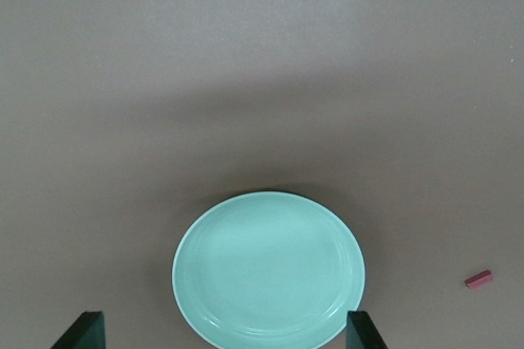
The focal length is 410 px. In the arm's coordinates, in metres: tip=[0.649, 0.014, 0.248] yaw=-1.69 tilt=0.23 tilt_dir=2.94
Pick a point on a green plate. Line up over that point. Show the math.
Green plate: at (268, 273)
Spot straight below the gripper: (246, 148)
Error right in the picture ≈ 0.021 m
Error up in the picture ≈ -0.136 m
Picture right, in the arm's axes = (cos(yaw), sin(yaw)) = (cos(-1.69), sin(-1.69)) = (-0.119, -0.993)
Picture up, in the arm's axes = (-sin(yaw), cos(yaw)) = (0.993, -0.119)
Move = error right * picture right + error up * picture up = 0.021 * (-0.119, -0.993) + (-0.136) * (0.993, -0.119) = (-0.138, -0.005) m
Target = tip + move = (0.649, 0.014) + (-0.138, -0.005) = (0.511, 0.009) m
Distance to move = sqrt((-0.138)^2 + (-0.005)^2) = 0.138 m
Lined up already (within 0.02 m)? 0.138 >= 0.02, so no
